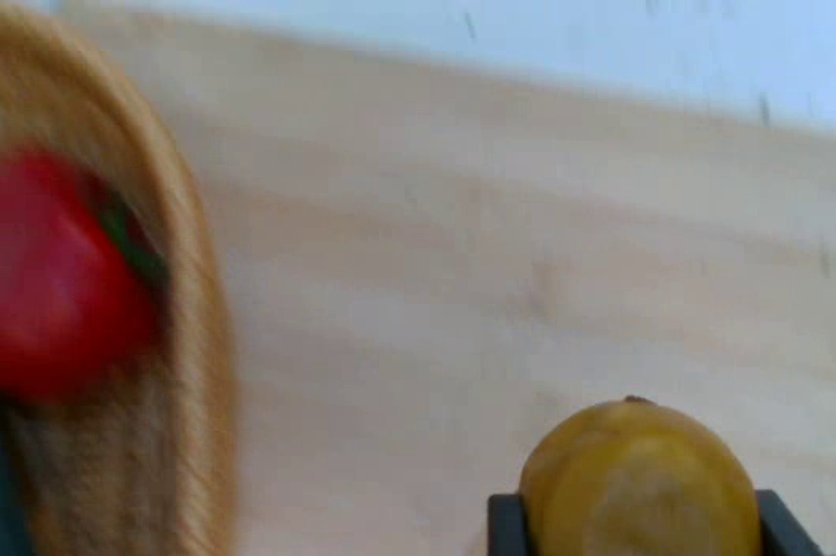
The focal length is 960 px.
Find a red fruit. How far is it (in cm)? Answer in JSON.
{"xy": [37, 270], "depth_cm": 30.7}
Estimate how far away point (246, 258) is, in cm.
37.2
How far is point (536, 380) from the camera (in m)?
0.339
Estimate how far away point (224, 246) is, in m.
0.375
